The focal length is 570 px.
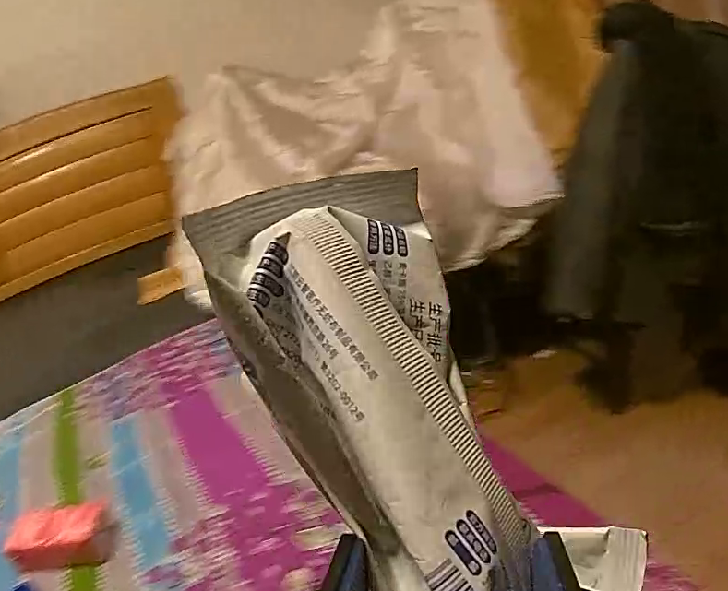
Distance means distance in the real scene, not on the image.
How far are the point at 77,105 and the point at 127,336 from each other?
1010mm

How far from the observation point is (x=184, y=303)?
1162mm

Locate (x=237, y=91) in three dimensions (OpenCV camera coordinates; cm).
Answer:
(-36.7, -58.7, 151.5)

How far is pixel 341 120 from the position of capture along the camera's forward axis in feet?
5.037

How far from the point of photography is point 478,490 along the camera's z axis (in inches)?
4.18

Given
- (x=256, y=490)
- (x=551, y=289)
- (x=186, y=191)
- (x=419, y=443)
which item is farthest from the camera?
(x=186, y=191)

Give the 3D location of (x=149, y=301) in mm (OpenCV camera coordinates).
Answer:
(-485, -3, 1224)

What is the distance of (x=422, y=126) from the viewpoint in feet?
5.036

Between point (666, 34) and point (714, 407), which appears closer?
point (666, 34)

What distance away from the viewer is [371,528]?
105 millimetres

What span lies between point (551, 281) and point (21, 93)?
1706 mm

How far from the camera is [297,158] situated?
4.569ft

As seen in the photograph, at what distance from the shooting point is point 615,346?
140.0 centimetres

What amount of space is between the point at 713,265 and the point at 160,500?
3.837 ft

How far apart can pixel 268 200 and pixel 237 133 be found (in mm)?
1433

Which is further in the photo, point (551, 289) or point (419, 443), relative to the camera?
point (551, 289)

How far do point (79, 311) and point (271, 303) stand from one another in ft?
4.467

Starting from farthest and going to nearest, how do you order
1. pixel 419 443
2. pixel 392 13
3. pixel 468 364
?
pixel 392 13, pixel 468 364, pixel 419 443

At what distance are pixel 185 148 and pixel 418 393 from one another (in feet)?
5.088

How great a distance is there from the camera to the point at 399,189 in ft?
0.479

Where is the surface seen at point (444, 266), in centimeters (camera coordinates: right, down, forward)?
(19.3, -7.1, 137.7)

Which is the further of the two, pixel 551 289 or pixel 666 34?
pixel 551 289

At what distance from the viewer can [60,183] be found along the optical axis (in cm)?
162.2
